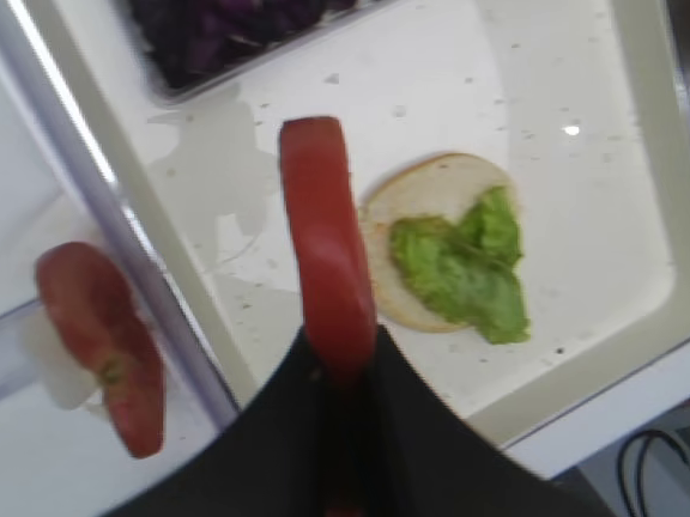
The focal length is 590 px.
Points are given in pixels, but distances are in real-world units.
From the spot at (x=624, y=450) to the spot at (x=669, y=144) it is 13.3 in.
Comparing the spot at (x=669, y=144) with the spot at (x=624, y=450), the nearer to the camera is the spot at (x=669, y=144).
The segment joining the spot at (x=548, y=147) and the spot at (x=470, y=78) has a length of 2.2 in.
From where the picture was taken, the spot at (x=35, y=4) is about 9.1 in away.
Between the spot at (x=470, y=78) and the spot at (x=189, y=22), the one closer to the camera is the spot at (x=189, y=22).
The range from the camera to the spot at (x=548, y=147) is 11.7 in.
